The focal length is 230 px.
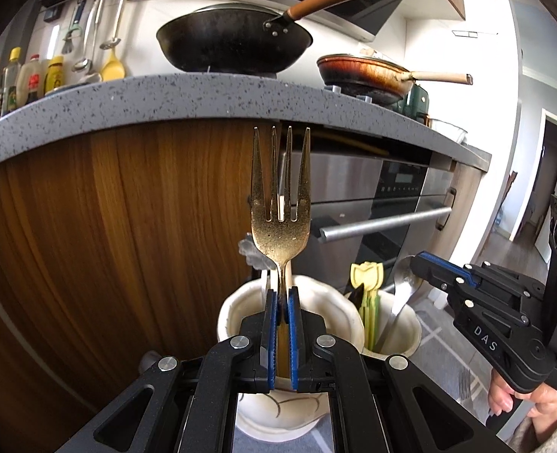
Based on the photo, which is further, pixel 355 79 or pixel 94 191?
pixel 355 79

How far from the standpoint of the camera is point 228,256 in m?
0.31

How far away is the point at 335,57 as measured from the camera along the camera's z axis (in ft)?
1.71

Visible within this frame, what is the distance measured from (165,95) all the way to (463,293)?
27.9 centimetres

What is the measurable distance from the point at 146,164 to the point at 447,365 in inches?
18.29

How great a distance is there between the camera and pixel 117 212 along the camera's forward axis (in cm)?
21.1

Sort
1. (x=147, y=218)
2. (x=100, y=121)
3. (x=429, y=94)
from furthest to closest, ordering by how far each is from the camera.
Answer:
(x=429, y=94) → (x=147, y=218) → (x=100, y=121)

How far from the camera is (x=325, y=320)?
0.15 metres

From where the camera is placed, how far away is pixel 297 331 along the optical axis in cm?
8.2

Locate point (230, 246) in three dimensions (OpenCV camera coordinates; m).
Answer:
(-0.064, 0.027, 0.306)

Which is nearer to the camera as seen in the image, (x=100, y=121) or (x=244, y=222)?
(x=100, y=121)

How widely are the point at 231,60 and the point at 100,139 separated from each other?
31.5 centimetres

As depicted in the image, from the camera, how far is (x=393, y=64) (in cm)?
46.9

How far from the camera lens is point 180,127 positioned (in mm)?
208

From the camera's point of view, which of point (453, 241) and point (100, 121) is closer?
point (100, 121)

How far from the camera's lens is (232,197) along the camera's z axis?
274 millimetres

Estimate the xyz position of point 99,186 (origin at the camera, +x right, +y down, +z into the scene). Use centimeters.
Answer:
(-18.6, -4.4, 18.8)

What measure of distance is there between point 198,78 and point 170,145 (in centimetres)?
7.5

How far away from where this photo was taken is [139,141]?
0.632 ft

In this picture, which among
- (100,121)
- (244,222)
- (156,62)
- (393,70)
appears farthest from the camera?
(156,62)

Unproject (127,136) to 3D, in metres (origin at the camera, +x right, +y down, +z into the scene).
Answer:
(-0.148, -0.091, 0.183)

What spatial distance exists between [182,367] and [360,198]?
381mm

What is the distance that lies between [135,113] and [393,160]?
0.42m
